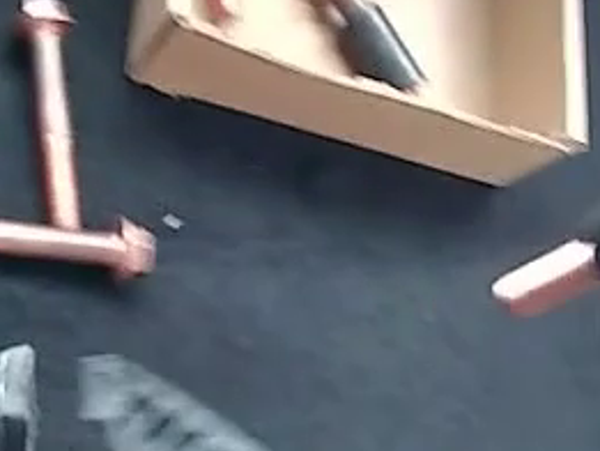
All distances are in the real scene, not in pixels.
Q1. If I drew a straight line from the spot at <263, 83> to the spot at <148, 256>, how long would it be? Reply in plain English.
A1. The distance is about 6.5 cm.

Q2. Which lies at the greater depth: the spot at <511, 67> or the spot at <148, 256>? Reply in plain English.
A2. That's the spot at <511, 67>.

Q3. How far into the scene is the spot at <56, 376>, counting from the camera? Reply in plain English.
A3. 28.4 cm or so.

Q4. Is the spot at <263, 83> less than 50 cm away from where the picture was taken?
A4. yes

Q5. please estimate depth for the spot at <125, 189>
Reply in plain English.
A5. It's about 31.6 cm away.

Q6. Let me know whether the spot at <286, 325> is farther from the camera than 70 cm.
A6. no

